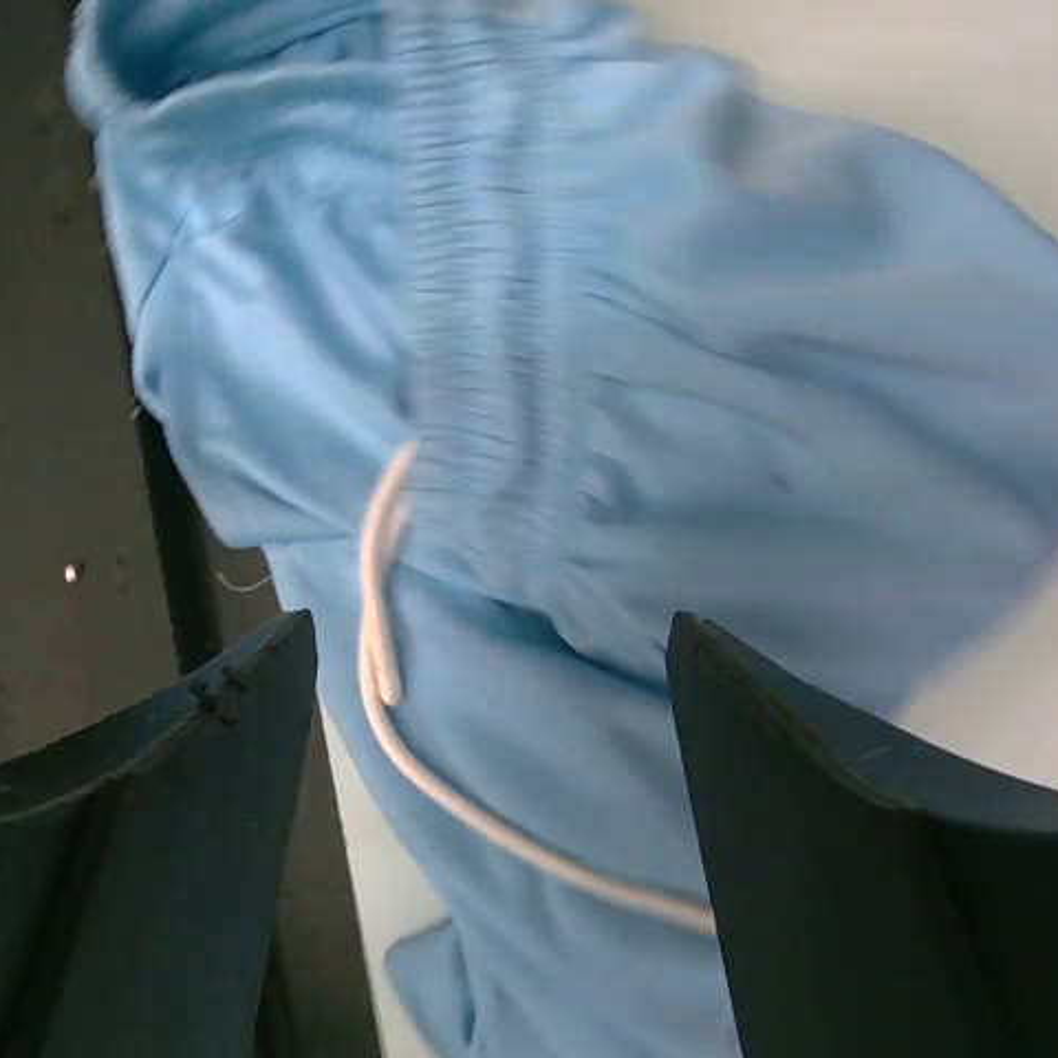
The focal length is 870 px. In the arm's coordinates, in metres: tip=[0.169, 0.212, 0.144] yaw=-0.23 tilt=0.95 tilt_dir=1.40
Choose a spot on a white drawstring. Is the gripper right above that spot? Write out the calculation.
White drawstring: at (386, 519)
Going straight down, the gripper lands at: (521, 613)
Error right in the picture ≈ -0.037 m
Error up in the picture ≈ 0.027 m
Picture right, in the arm's axes = (cos(yaw), sin(yaw)) = (cos(-0.23), sin(-0.23)) = (0.974, -0.228)
Picture up, in the arm's axes = (-sin(yaw), cos(yaw)) = (0.228, 0.974)
Move = error right × picture right + error up × picture up = -0.037 × (0.974, -0.228) + 0.027 × (0.228, 0.974) = (-0.030, 0.035) m
New position = tip + move = (0.169, 0.212) + (-0.030, 0.035) = (0.139, 0.247) m
Length of the move = √((-0.030)² + 0.035²) = 0.046 m
Lined up (within 0.02 m)? 0.046 ≥ 0.02, so no
